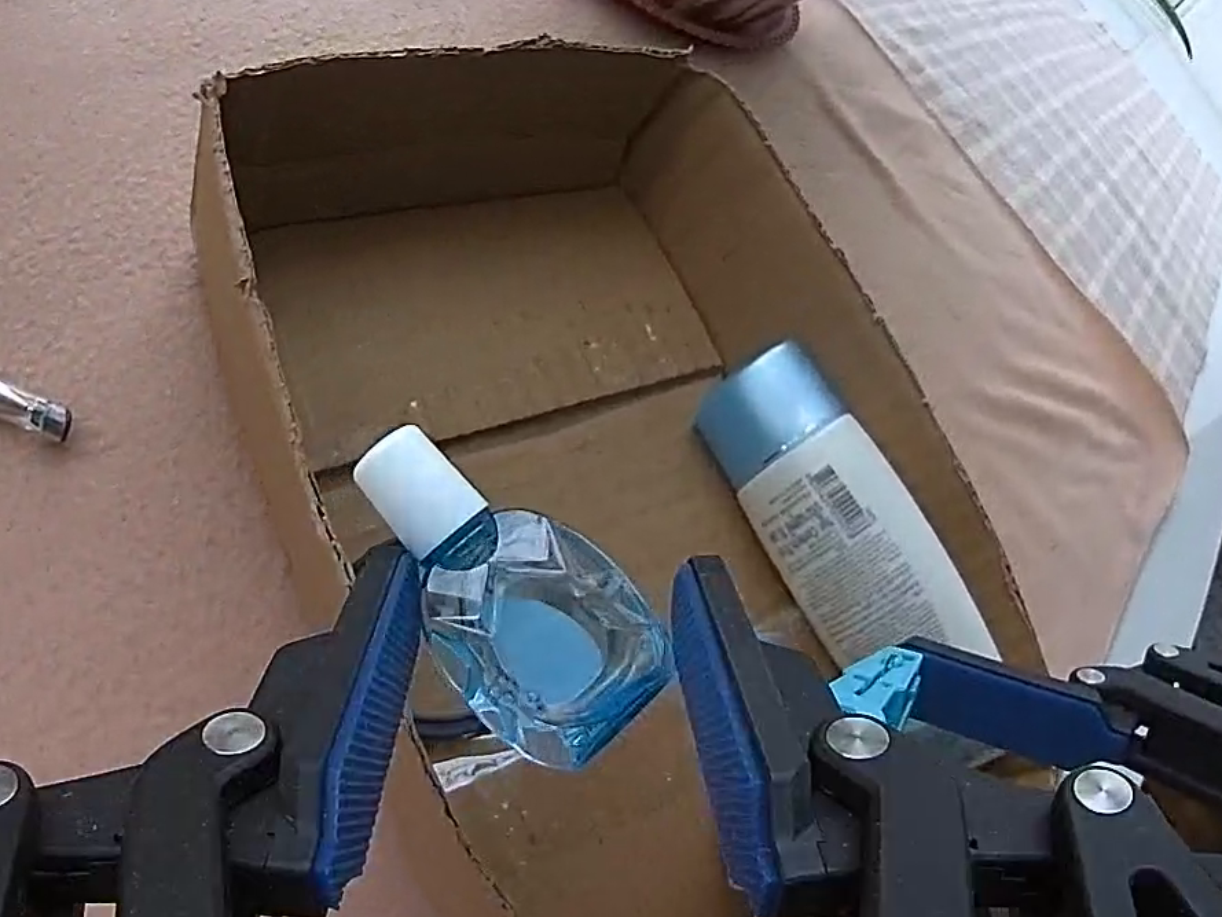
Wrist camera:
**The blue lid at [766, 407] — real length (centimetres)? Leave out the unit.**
4.1

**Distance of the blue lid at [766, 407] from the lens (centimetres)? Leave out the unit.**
24.1

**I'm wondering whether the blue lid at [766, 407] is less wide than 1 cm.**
no

